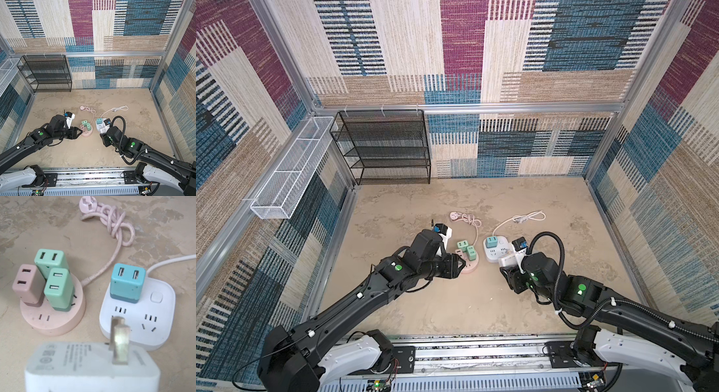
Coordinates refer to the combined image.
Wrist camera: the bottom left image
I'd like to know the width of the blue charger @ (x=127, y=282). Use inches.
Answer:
1.5 in
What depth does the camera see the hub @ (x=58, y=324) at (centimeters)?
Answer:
24.8 cm
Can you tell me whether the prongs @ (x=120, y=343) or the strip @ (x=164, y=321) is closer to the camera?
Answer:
the prongs
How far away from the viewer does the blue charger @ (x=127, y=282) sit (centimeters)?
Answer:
20.9 cm
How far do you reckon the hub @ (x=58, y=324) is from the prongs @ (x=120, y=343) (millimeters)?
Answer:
188 mm
